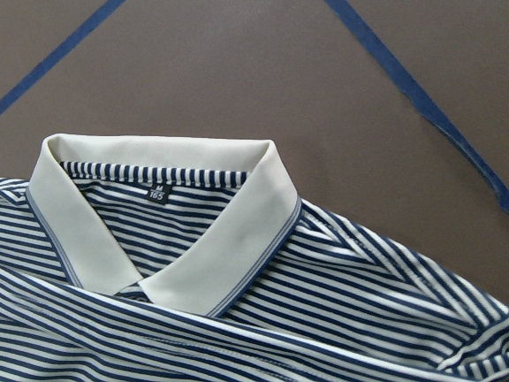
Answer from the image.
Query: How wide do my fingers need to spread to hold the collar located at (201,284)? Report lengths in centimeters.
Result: 10.3
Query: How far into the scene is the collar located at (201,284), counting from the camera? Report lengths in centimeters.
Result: 24.0
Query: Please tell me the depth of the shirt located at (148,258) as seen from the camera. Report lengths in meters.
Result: 0.263
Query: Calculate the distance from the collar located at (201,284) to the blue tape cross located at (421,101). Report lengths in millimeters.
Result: 166
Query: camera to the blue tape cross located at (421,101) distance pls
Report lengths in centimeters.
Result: 23.4
